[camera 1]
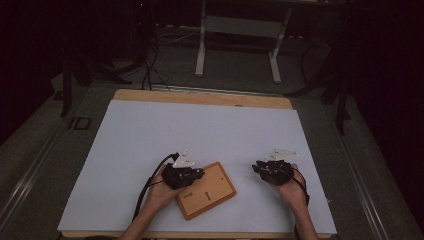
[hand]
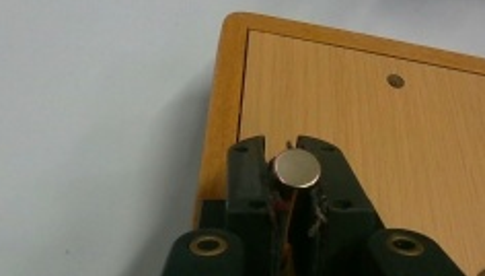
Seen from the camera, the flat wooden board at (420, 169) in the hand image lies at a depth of 0.112 meters.
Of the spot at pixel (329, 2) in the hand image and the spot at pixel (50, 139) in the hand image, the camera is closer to the spot at pixel (50, 139) in the hand image.
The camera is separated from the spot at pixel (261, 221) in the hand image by 0.075 meters.
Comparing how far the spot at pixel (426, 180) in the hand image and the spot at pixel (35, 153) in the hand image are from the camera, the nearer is the spot at pixel (426, 180) in the hand image.
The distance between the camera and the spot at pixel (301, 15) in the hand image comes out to 0.215 meters.
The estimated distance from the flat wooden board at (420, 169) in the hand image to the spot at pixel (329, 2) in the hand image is 0.133 meters.
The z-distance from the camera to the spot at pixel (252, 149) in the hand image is 0.094 meters.
